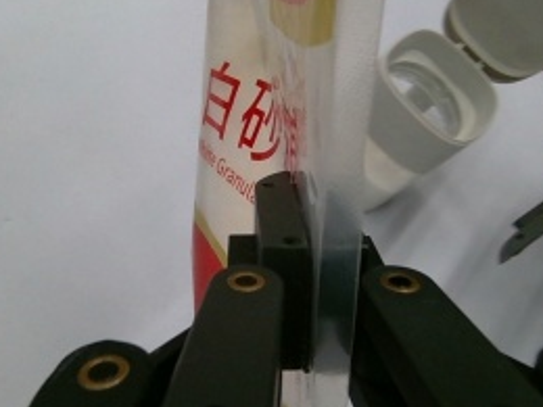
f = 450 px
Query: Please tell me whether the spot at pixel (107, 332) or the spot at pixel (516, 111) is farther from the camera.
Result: The spot at pixel (516, 111)
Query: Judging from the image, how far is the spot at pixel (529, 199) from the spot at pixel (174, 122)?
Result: 32.3 cm
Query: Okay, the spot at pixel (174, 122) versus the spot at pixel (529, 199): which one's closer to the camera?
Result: The spot at pixel (174, 122)
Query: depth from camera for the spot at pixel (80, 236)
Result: 25.8 cm
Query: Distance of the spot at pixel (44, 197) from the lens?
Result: 25.9 cm
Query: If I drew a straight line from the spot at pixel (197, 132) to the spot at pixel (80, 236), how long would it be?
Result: 10.8 cm
